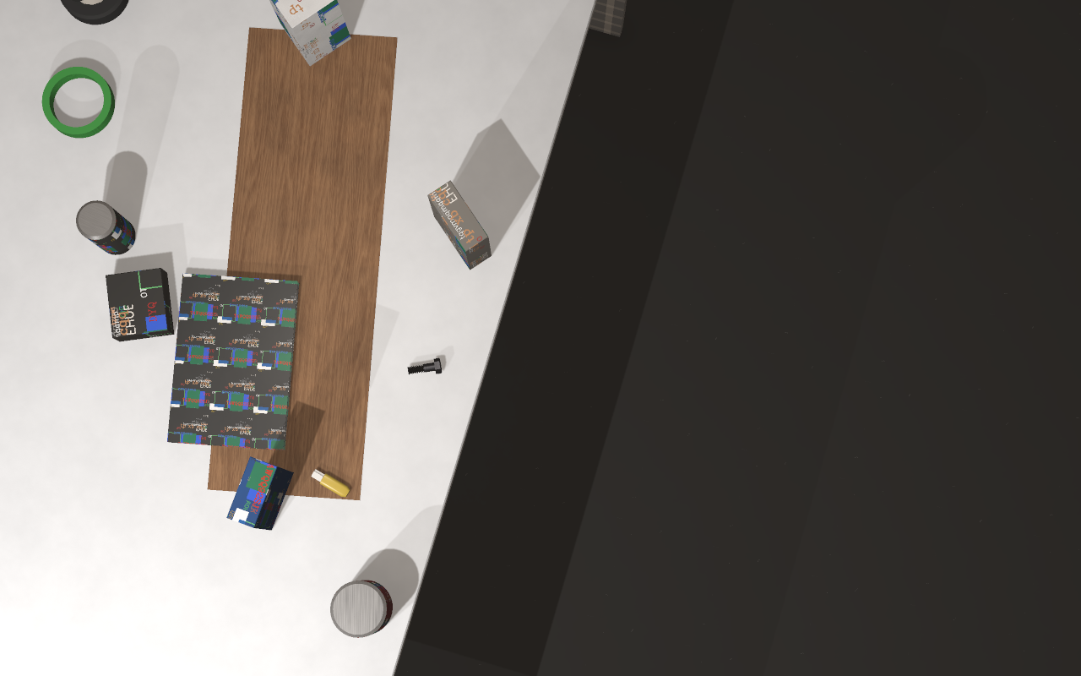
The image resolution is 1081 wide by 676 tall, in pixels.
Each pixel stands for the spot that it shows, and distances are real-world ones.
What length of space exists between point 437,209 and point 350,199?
21.0 centimetres

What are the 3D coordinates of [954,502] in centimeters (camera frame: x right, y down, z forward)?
(76.7, 30.4, 357.4)

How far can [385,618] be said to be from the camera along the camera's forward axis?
8.288 ft

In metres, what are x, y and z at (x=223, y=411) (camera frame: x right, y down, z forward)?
(-0.434, 0.101, 2.642)

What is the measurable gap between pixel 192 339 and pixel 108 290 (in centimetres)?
13.2

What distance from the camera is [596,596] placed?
3.554 m

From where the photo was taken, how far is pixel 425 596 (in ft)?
11.663

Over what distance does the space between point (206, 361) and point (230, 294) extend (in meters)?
0.098

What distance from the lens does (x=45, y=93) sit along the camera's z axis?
2.688m

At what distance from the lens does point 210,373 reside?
2.648 m

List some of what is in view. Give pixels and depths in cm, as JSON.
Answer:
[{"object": "bolt", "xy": [426, 367], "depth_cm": 265.1}]

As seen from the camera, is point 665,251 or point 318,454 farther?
point 665,251

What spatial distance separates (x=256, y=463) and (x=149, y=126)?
1.775 feet

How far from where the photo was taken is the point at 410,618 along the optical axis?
262.7cm

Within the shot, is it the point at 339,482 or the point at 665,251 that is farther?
the point at 665,251

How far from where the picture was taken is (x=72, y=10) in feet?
8.828

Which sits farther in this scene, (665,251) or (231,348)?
(665,251)

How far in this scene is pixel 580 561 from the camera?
3.562 meters
